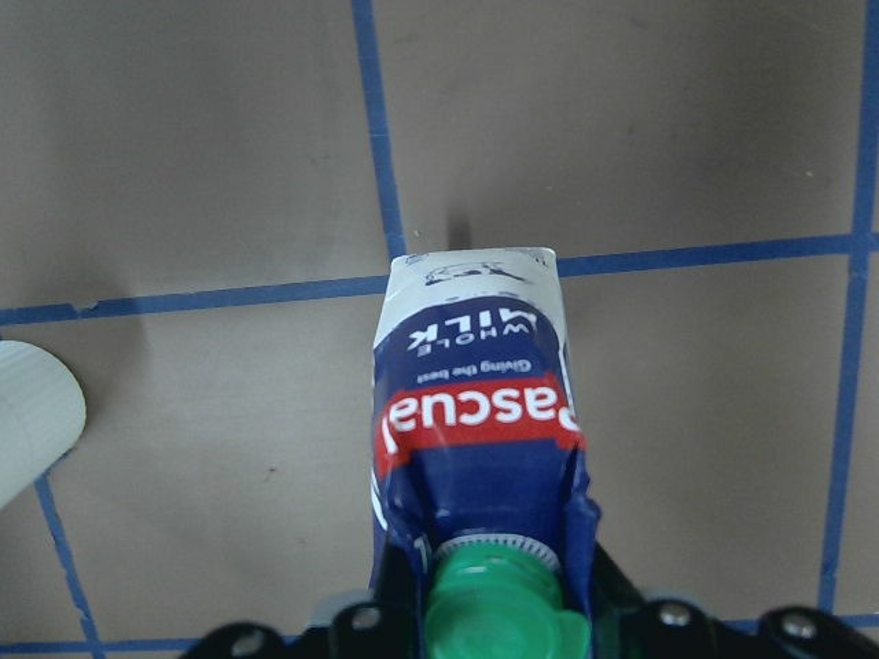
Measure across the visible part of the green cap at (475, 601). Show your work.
True size ~ 2.6 cm
Edges: (429, 601), (562, 601)
Size in pixels = 562 - 429 = 133 px
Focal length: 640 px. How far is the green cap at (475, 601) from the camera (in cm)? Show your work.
Depth = focal length * true size / size in pixels = 640 * 2.6 / 133 = 12.5 cm
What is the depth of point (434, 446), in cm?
13.7
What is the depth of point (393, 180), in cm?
32.7
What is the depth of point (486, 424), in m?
0.137
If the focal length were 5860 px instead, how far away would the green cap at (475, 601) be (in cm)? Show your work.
Depth = focal length * true size / size in pixels = 5860 * 2.6 / 133 = 114.6 cm
